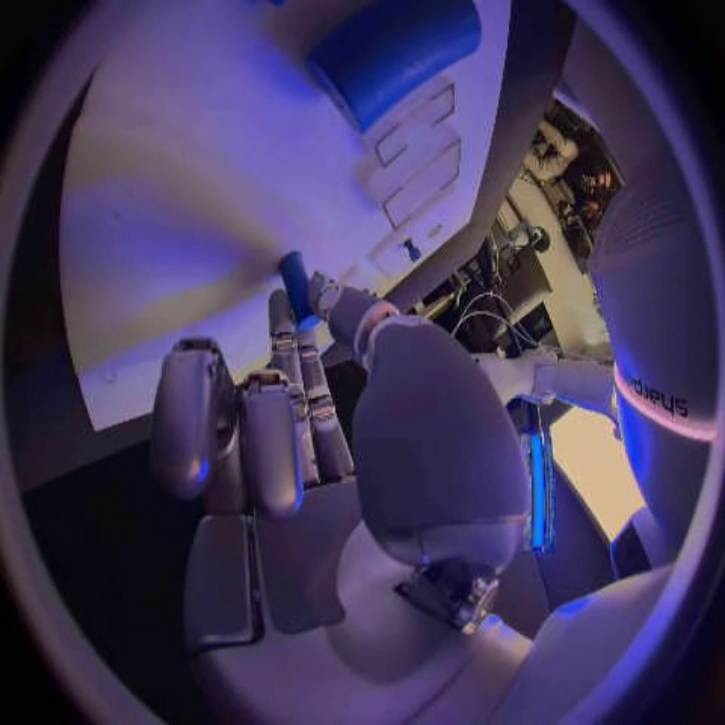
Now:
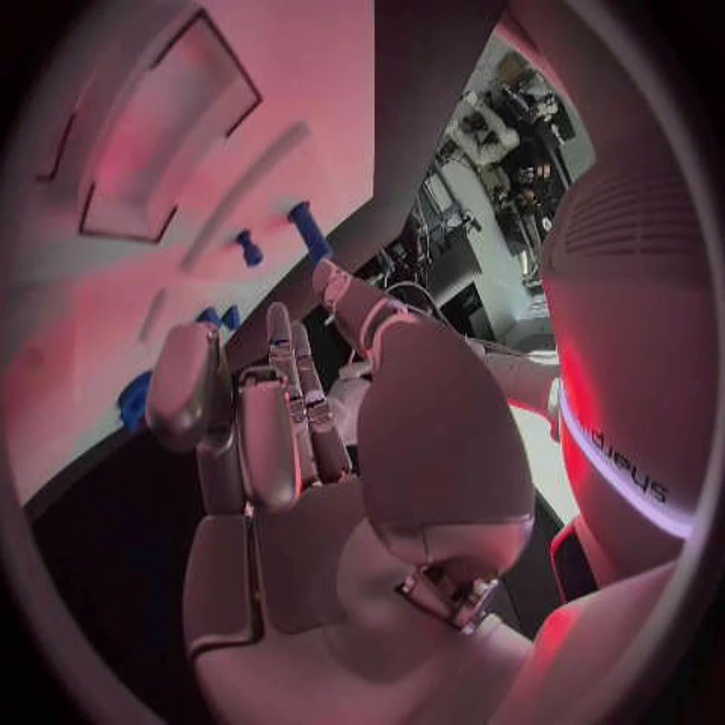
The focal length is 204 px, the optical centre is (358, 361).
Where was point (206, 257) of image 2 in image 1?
[384, 247]
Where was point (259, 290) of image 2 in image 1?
[387, 286]
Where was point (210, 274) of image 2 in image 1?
[379, 261]
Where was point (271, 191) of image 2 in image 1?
[428, 213]
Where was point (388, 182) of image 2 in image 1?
[480, 209]
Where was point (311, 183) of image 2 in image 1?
[444, 211]
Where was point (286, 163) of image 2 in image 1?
[439, 198]
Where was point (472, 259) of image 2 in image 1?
[541, 277]
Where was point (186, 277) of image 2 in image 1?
[368, 258]
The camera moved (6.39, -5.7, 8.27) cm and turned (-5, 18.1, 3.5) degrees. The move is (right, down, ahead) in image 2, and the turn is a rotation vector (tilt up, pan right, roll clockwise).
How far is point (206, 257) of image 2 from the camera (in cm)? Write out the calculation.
Match in image 1: (384, 247)
Lens distortion: too large to triangulate
Depth by eye: about 11.2 cm
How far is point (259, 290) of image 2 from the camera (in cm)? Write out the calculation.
Match in image 1: (387, 286)
Lens distortion: too large to triangulate
Depth by eye: about 23.5 cm
